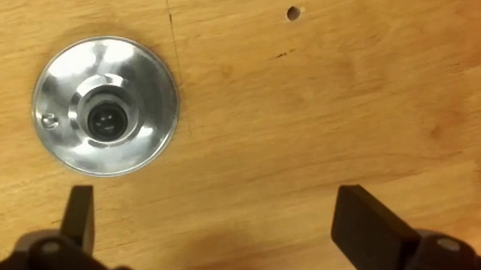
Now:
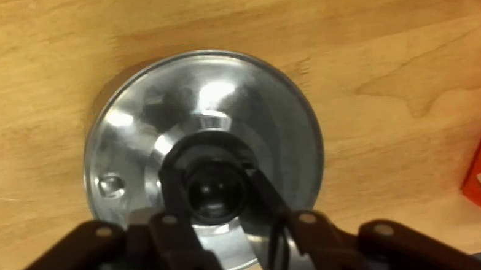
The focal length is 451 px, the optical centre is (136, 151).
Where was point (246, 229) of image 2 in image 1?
moved
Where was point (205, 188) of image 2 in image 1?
moved
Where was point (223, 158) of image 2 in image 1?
moved
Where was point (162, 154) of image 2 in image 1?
moved
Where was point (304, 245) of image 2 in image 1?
on the gripper
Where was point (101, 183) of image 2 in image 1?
moved
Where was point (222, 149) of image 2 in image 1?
moved
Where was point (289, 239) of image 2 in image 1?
on the gripper
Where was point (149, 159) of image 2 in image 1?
moved
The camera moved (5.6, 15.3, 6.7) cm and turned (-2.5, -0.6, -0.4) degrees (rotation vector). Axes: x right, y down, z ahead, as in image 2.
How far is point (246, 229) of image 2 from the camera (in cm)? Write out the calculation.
In image 1: it moved, so can't triangulate
Depth: about 17.0 cm
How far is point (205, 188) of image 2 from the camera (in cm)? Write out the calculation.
In image 1: it moved, so can't triangulate
Depth: about 16.1 cm
